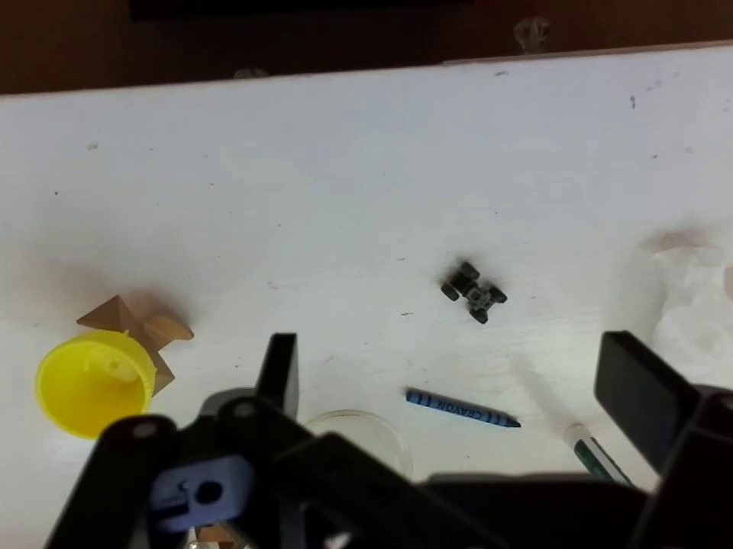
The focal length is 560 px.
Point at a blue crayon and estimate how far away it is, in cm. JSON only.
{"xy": [418, 397], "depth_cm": 38.5}
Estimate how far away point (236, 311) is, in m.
0.366
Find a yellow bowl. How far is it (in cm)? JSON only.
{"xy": [95, 374], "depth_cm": 32.1}
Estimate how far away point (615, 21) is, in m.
1.121
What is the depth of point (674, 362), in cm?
38.5
